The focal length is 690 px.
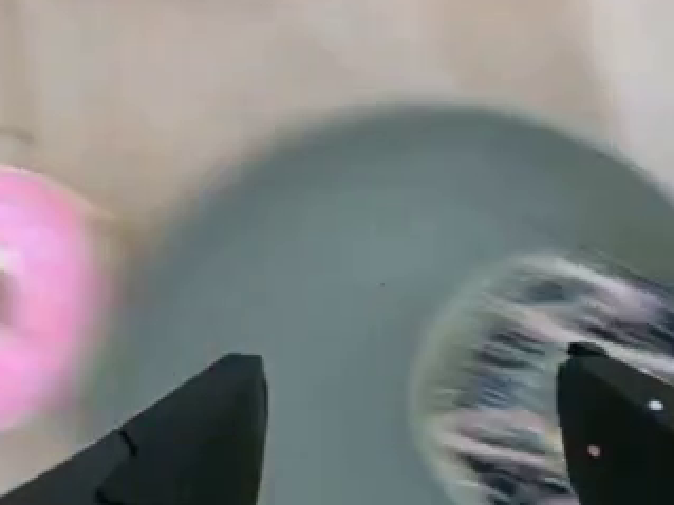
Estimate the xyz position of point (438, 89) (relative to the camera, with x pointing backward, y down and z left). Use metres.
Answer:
(-0.219, -0.052, -0.033)

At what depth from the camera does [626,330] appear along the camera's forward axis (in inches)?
6.86

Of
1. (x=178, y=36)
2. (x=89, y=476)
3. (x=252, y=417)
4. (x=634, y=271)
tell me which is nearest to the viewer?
(x=89, y=476)

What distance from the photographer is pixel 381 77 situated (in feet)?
0.73

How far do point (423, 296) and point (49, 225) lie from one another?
11.5cm

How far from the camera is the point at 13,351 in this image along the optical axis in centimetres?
20.4

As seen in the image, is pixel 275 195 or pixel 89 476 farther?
pixel 275 195

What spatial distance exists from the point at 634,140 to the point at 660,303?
0.198 feet

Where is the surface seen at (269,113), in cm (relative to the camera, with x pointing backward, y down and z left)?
(-22.4, -4.6, 2.2)

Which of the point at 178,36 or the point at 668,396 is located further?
the point at 178,36

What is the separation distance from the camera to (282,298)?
0.21 meters

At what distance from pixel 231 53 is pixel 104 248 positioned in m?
0.08

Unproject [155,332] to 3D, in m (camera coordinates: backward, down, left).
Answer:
(-0.225, 0.026, 0.060)

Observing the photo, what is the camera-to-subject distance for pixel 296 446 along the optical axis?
0.21m

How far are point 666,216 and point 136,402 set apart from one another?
179 mm

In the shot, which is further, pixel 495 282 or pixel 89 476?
pixel 495 282

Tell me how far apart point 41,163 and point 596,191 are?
183 mm

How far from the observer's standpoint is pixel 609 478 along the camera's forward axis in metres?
0.09

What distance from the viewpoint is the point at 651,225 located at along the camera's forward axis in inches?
8.25

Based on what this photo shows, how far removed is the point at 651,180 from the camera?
0.690 ft

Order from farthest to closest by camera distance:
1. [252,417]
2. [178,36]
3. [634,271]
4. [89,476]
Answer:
[178,36] > [634,271] > [252,417] > [89,476]

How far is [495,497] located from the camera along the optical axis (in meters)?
0.18

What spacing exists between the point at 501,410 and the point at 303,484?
7.1 cm
